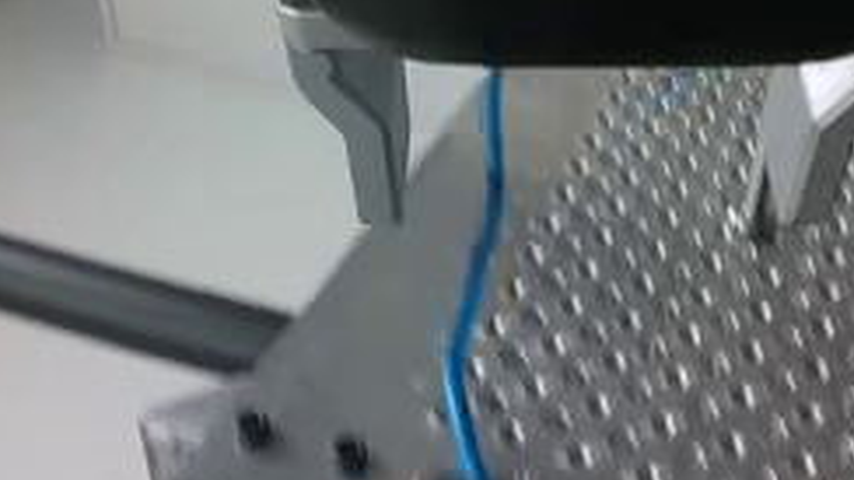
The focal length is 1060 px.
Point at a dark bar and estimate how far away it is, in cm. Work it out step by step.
Pixel: (159, 320)
Endpoints: (4, 311), (23, 243)
Apparent size = √((23 − 4)² + (311 − 243)²) = 71 px
Real size ≈ 2.6 cm
Distance = focal length × real size ÷ apparent size = 1060 × 2.6 ÷ 71 = 38.8 cm
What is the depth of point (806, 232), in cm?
39.2
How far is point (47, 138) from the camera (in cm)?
160.4
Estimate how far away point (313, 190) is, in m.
1.516
